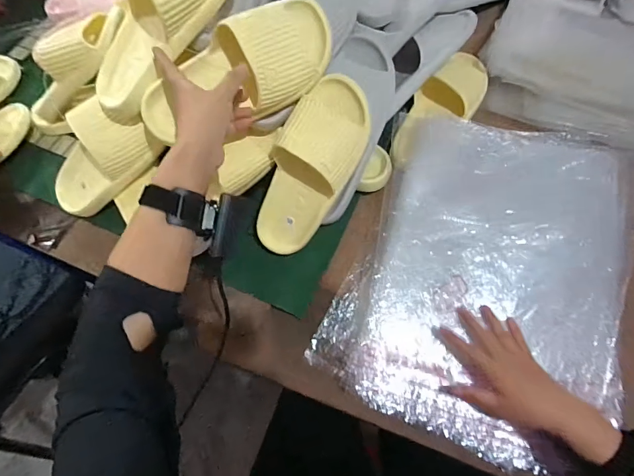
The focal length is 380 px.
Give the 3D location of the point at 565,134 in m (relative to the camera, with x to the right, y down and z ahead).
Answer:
(0.379, -0.158, 0.554)

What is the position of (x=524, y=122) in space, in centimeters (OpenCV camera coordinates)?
(34.7, -19.3, 61.3)

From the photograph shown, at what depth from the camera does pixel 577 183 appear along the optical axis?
51.4 centimetres

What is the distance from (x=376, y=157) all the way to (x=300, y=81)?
0.549 feet

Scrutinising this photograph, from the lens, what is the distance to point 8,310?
2.510 feet

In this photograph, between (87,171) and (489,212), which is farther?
(87,171)

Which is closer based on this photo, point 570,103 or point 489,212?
point 489,212

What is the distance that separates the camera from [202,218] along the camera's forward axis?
1.299 feet

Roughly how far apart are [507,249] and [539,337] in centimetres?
12.6

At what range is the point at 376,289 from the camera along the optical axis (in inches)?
19.67

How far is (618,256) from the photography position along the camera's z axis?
1.514 feet

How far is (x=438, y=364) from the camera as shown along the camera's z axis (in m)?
0.46

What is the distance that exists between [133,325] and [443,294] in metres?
0.37

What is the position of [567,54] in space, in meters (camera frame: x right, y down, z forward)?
(0.433, -0.316, 0.633)

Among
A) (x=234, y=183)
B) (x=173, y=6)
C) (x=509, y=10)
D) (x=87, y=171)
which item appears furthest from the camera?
(x=509, y=10)

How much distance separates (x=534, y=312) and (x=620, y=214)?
7.25 inches

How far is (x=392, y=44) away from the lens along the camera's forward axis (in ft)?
1.83

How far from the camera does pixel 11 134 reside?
0.68 m

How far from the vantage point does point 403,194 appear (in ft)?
1.79

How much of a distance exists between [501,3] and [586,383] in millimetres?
644

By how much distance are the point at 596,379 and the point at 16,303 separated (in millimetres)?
973

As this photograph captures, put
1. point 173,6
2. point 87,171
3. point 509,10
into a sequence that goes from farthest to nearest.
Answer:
point 509,10, point 87,171, point 173,6
